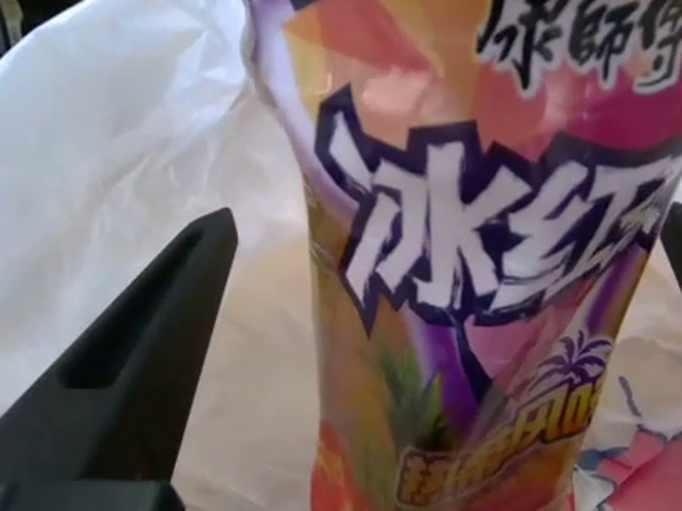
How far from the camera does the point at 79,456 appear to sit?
7.0 centimetres

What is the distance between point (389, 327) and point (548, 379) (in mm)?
26

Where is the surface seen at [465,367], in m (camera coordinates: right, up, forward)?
(0.017, -0.016, 0.076)

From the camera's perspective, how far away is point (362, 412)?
95 millimetres

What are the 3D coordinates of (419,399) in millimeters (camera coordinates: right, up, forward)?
(12, -22, 83)

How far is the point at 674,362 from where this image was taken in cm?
18.3

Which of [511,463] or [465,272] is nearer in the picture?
[465,272]

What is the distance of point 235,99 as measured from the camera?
0.15m

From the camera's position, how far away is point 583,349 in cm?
7.9

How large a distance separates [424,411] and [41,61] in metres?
0.10

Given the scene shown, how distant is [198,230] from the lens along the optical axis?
116mm

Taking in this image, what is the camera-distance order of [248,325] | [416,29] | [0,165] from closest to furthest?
1. [416,29]
2. [0,165]
3. [248,325]

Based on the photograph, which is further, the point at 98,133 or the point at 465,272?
the point at 98,133

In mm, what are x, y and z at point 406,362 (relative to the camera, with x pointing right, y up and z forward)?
(10, -15, 79)

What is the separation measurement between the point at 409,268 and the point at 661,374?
0.530 feet

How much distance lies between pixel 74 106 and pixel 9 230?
0.092ft

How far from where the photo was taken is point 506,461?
0.304 ft

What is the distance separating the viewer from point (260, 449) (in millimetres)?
175

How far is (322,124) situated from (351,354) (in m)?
0.04

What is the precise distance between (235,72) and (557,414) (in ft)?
0.36

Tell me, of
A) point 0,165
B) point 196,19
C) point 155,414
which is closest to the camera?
point 155,414

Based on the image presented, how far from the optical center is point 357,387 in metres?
0.09
